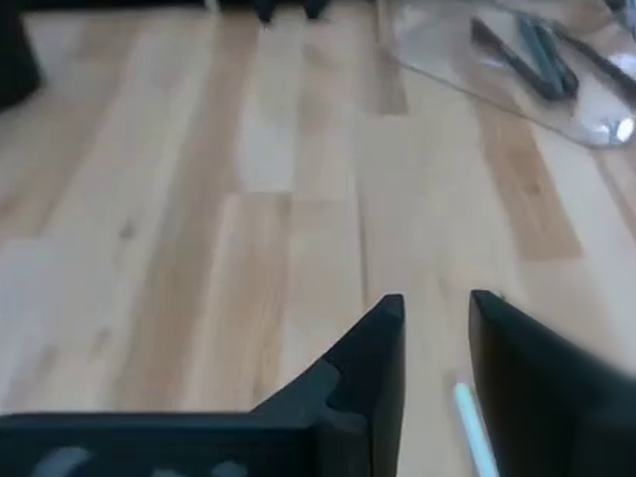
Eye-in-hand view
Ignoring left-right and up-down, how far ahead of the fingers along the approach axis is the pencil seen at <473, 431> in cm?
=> 8.4
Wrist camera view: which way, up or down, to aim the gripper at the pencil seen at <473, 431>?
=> down
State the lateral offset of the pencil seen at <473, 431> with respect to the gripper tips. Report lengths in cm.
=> 2.8 to the right
